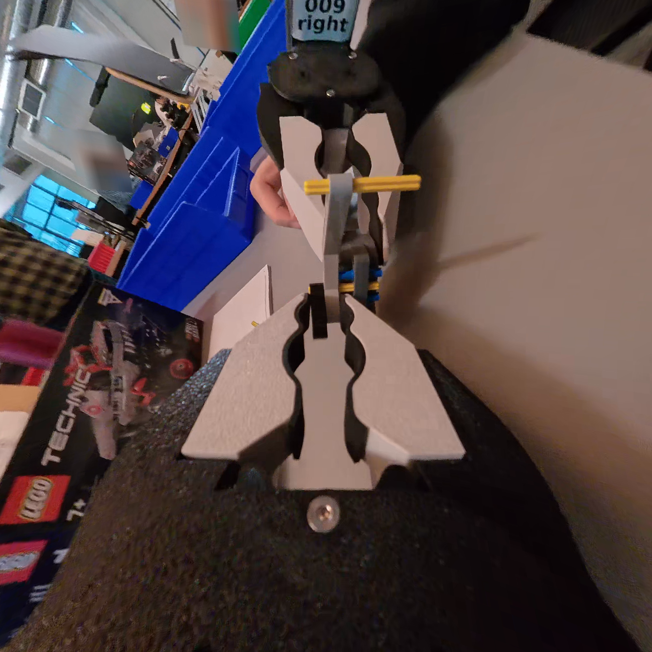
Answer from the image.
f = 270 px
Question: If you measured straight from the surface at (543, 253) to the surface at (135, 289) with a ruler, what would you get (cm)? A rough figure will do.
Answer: roughly 53 cm

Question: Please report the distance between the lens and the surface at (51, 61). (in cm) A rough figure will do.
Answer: roughly 499 cm

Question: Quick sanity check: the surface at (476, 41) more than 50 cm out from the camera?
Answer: no

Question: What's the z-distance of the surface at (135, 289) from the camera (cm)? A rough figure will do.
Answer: roughly 45 cm

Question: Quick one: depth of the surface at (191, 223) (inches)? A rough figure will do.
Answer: roughly 14 in

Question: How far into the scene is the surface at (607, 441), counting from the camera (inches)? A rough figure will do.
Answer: roughly 4 in

